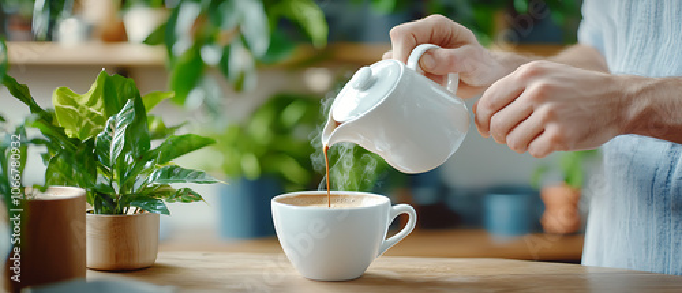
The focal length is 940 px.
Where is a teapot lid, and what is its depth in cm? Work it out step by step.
Position in the image: (366, 90)
Edges: (333, 117), (398, 62)
Apparent size = √((398 − 333)² + (117 − 62)²) = 85 px
True size ≈ 7.7 cm
Distance from the camera = focal length × true size ÷ apparent size = 940 × 7.7 ÷ 85 = 85.2 cm
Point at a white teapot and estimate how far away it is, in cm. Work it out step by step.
Position in the image: (398, 115)
Edges: (332, 104), (468, 127)
Apparent size = √((468 − 332)² + (127 − 104)²) = 138 px
True size ≈ 12.5 cm
Distance from the camera = focal length × true size ÷ apparent size = 940 × 12.5 ÷ 138 = 85.1 cm
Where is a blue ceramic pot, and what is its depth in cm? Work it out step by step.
Position in the image: (247, 207)
Edges: (227, 237), (269, 177)
Apparent size = √((269 − 227)² + (237 − 177)²) = 73 px
True size ≈ 12.8 cm
Distance from the camera = focal length × true size ÷ apparent size = 940 × 12.8 ÷ 73 = 164.8 cm
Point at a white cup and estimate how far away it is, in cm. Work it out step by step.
Position in the image: (336, 230)
Edges: (277, 233), (413, 228)
Apparent size = √((413 − 277)² + (233 − 228)²) = 136 px
True size ≈ 12.5 cm
Distance from the camera = focal length × true size ÷ apparent size = 940 × 12.5 ÷ 136 = 86.4 cm
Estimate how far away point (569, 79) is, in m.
0.841
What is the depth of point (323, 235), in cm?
85.1
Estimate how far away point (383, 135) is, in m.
0.844
